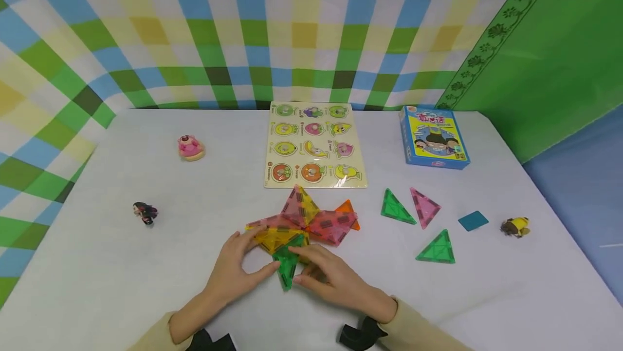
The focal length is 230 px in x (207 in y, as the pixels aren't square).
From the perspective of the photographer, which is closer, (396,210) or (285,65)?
(396,210)

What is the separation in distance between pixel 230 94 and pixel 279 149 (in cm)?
23.8

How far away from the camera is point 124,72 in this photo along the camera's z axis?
1.725 feet

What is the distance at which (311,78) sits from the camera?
57.0 cm

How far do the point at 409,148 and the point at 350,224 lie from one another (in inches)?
10.55

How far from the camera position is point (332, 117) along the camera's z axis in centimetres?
61.0

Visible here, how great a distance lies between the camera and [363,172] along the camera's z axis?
51.4cm

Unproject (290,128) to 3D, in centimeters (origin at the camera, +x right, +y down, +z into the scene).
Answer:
(-4.3, -13.4, 57.6)

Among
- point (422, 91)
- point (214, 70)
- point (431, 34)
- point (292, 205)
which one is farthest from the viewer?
point (422, 91)

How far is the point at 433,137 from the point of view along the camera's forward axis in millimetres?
555

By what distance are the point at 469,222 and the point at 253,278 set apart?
0.423 metres

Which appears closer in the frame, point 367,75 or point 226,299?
point 226,299

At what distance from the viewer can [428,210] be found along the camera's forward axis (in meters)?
0.471

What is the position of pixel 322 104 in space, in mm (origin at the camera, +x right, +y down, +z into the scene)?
(41, -218, 629)

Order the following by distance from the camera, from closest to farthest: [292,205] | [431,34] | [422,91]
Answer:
1. [292,205]
2. [431,34]
3. [422,91]

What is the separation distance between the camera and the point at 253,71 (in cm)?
56.6

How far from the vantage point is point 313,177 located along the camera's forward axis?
0.500m

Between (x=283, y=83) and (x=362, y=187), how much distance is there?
0.350 meters

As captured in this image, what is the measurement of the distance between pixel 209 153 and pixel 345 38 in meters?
0.403

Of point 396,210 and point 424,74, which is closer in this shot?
point 396,210

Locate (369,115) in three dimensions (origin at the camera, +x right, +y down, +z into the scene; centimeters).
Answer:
(17.0, -18.6, 62.7)

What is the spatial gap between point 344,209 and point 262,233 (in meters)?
0.170

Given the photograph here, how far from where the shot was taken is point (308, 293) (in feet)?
1.210
